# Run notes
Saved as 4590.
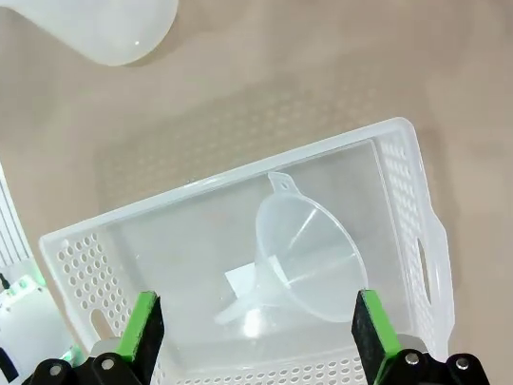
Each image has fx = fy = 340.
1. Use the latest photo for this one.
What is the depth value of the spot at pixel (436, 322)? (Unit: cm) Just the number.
20.9
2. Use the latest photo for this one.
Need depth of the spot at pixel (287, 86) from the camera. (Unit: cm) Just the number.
25.6
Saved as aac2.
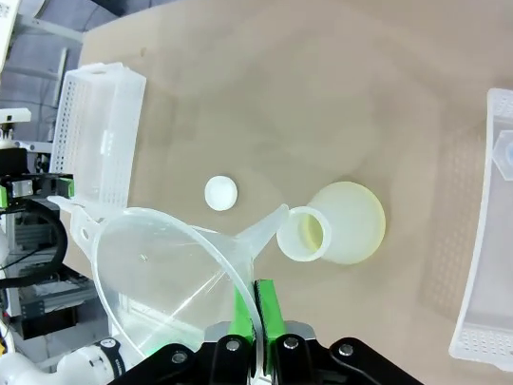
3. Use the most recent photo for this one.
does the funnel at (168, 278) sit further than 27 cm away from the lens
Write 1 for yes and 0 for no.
0
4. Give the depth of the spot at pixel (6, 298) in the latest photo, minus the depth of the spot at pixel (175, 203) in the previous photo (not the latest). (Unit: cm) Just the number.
107.3
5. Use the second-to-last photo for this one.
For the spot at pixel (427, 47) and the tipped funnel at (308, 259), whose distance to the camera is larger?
tipped funnel at (308, 259)
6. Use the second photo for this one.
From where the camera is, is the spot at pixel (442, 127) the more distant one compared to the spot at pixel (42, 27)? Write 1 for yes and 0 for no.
0
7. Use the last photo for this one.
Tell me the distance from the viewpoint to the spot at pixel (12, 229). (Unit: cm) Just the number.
136.8
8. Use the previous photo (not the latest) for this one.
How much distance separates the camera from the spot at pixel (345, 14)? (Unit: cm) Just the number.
23.4
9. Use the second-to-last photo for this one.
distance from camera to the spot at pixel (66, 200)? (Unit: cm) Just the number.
31.7
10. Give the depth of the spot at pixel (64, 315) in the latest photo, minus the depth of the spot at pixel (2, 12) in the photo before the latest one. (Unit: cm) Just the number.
181.6
